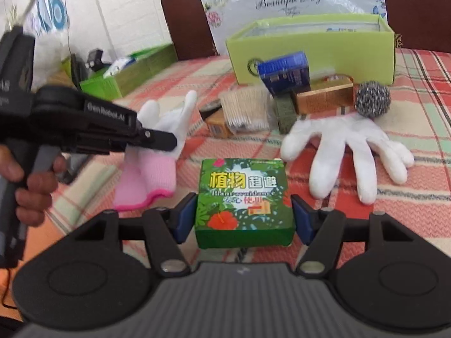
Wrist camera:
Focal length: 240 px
* **which nearer the green box near 357,47 or the blue box near 281,74:** The blue box
* **true width of the green-rimmed box near 244,204:** 51 millimetres
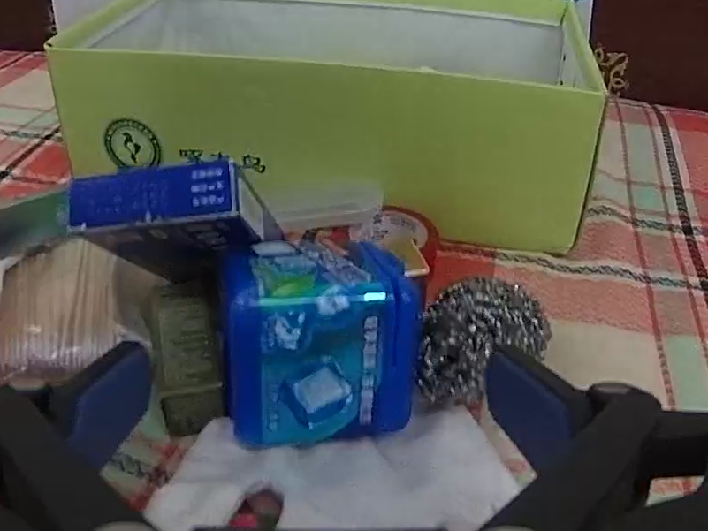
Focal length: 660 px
* **which nearer the blue container near 322,327 or the green box near 464,99:** The blue container
* **true width of the blue container near 322,327:** 57 millimetres
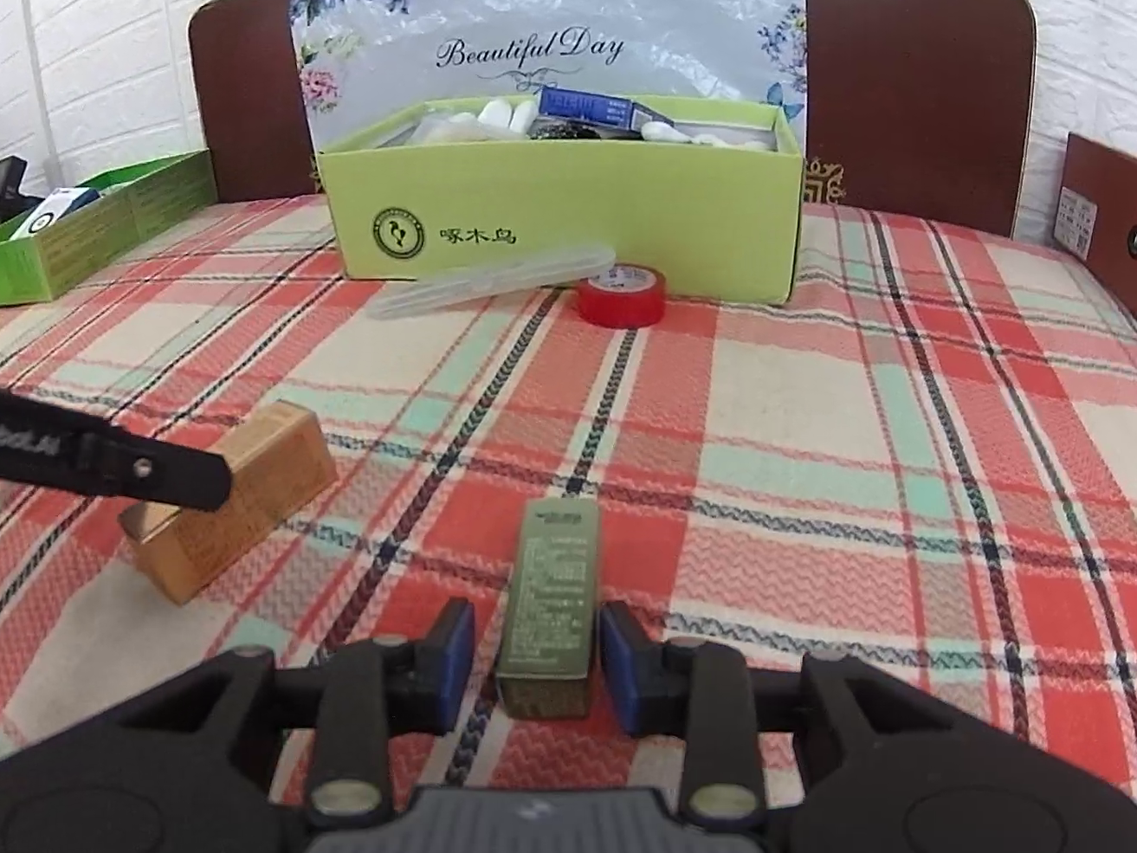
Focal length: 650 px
* **which nearer the red tape roll or the headboard:** The red tape roll
* **true width of the red tape roll:** 46 millimetres
